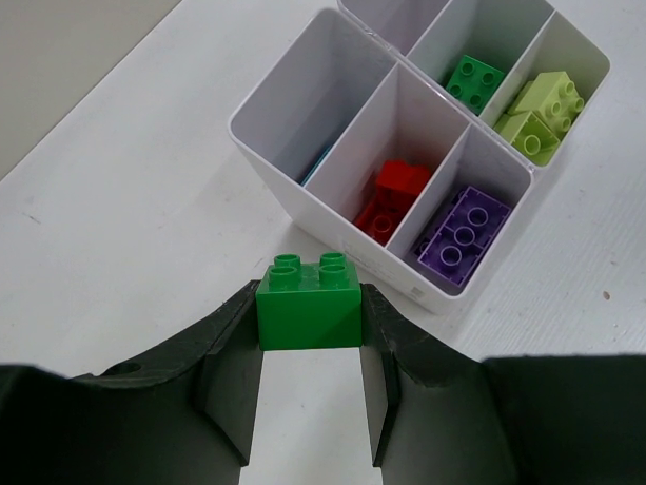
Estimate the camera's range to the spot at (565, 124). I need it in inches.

10.7

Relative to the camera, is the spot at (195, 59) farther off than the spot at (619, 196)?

Yes.

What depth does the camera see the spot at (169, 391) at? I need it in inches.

2.4

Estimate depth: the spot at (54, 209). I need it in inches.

15.1

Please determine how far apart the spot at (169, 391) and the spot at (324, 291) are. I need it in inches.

2.6

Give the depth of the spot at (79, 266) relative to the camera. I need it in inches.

14.2

